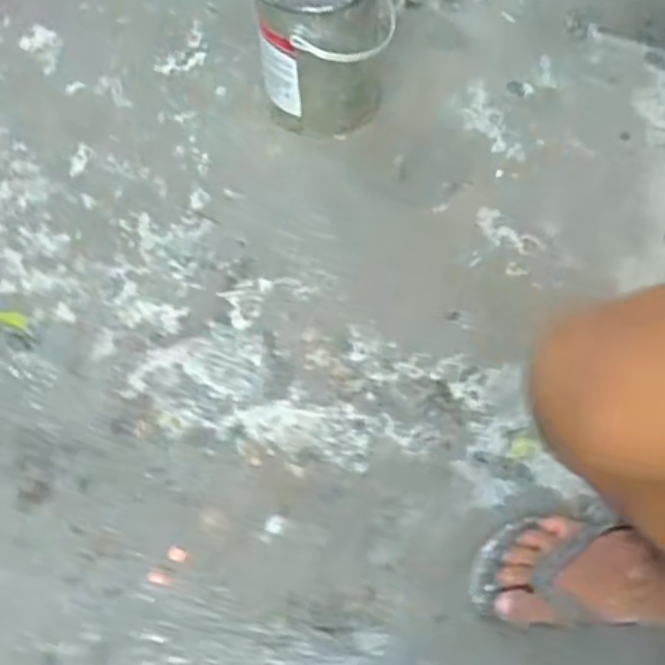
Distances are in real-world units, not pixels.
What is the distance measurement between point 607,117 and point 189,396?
719mm

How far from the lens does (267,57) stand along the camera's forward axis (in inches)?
42.03

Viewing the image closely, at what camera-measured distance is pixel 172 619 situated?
0.79 meters

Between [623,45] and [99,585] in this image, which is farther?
[623,45]

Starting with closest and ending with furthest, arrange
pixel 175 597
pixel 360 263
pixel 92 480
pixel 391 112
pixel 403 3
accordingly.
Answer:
pixel 175 597 → pixel 92 480 → pixel 360 263 → pixel 391 112 → pixel 403 3

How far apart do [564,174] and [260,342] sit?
0.49 m

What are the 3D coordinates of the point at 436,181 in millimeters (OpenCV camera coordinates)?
(145, -208, 1088)

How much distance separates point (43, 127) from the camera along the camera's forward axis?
1.18 metres

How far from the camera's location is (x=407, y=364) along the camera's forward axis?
0.94 metres

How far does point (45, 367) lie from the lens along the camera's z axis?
955 millimetres

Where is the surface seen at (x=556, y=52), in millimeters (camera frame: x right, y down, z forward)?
(351, -436, 1221)

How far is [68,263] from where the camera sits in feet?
3.43

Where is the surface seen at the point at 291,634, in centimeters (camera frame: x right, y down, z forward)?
(-3.9, 29.4, 77.5)

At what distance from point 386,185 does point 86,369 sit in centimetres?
44.9

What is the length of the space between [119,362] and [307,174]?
13.91 inches

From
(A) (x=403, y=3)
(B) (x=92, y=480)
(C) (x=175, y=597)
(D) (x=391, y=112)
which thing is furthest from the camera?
(A) (x=403, y=3)

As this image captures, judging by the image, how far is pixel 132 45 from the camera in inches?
53.19

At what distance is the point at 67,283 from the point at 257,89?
40.8 centimetres

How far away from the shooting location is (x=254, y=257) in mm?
1030

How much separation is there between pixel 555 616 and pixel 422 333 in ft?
1.18

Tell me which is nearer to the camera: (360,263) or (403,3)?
(360,263)

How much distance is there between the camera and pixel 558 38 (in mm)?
1237

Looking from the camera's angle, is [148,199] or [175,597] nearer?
[175,597]
